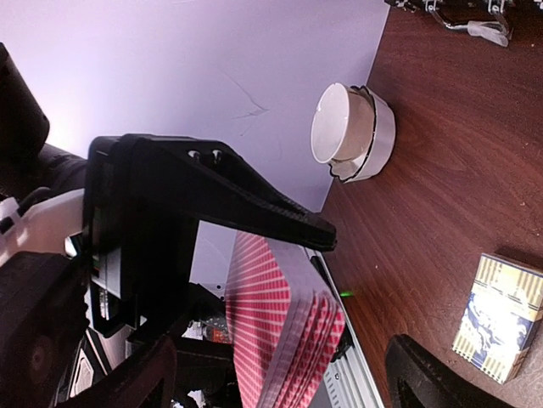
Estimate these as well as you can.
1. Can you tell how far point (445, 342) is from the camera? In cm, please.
22.8 cm
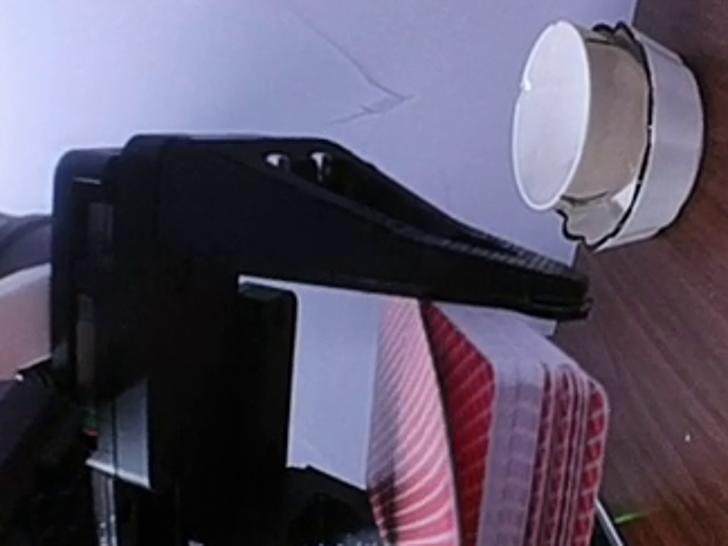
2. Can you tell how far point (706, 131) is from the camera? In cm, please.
39.7 cm
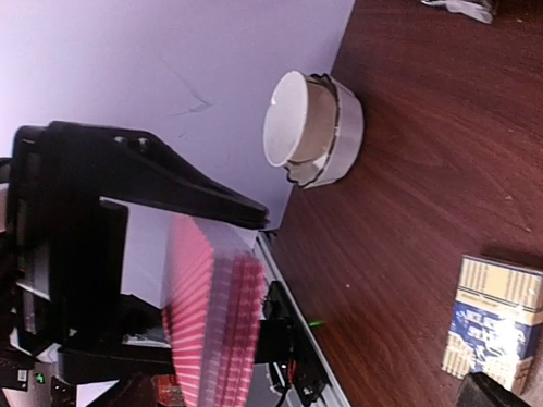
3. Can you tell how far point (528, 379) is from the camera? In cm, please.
18.7 cm
